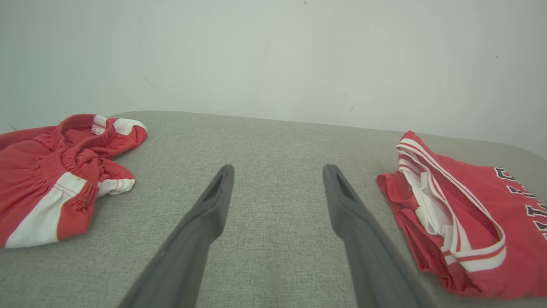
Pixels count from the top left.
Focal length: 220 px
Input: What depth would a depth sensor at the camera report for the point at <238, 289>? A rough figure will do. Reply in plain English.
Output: Roughly 171 mm from the viewpoint.
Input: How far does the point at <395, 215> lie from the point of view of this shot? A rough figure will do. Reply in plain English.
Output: Estimated at 241 mm.
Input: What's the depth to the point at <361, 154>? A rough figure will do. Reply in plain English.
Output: The depth is 359 mm.
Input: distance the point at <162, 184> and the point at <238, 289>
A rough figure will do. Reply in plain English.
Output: Roughly 153 mm in a straight line.
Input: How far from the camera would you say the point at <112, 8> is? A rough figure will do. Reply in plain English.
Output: Roughly 539 mm.
